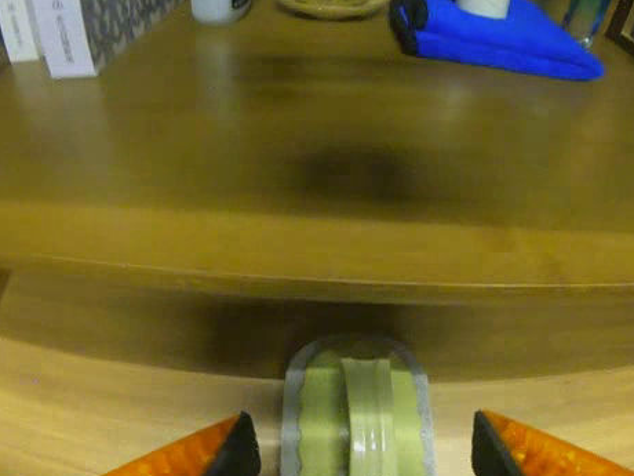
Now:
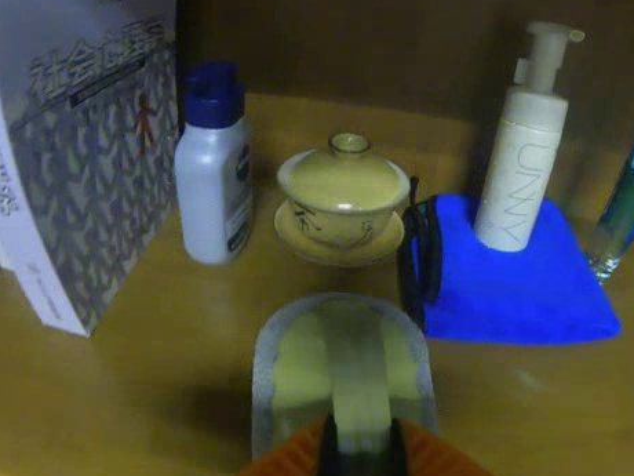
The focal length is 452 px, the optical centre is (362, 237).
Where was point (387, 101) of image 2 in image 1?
out of view
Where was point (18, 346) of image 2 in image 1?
[25, 103]
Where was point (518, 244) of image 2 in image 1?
[498, 12]
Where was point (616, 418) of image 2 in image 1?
[618, 136]
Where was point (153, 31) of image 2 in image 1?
out of view
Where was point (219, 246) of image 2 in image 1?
[224, 2]
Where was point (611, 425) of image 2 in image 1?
[614, 139]
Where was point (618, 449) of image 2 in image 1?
[627, 157]
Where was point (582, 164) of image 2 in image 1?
out of view
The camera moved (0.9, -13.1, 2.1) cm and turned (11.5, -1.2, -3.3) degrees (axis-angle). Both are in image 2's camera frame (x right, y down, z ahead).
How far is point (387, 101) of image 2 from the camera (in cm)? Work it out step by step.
Same point in image 1: out of view, so can't triangulate
Estimated depth ≈ 32.9 cm
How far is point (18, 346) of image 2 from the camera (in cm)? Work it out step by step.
Same point in image 1: (25, 103)
Lens distortion: too large to triangulate
Estimated depth ≈ 19.6 cm
